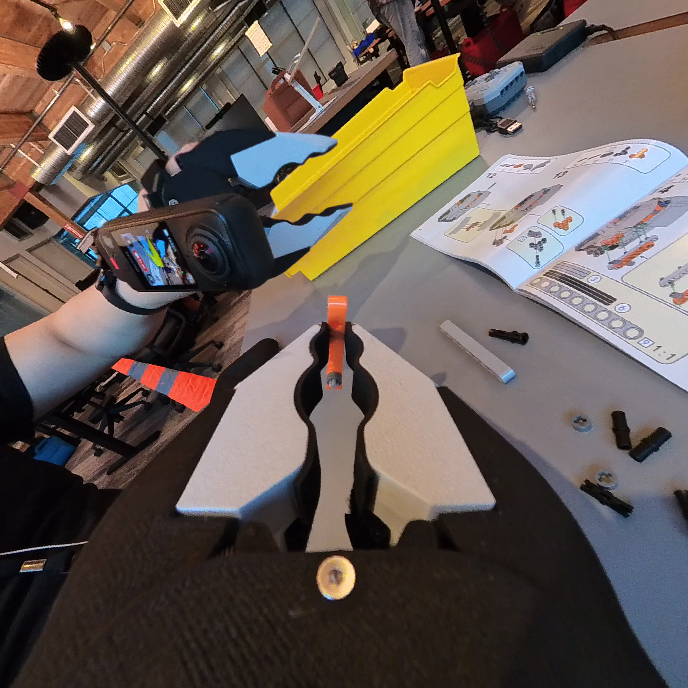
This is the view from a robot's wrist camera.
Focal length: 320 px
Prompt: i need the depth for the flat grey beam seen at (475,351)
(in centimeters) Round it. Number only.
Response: 20

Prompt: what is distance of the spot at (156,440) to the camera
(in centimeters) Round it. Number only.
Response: 234

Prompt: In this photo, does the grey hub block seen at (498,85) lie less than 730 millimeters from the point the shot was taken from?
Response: yes

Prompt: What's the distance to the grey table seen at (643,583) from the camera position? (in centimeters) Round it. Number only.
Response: 11

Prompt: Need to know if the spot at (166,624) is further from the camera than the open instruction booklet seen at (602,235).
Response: no

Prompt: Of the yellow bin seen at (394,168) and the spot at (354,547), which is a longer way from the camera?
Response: yellow bin seen at (394,168)

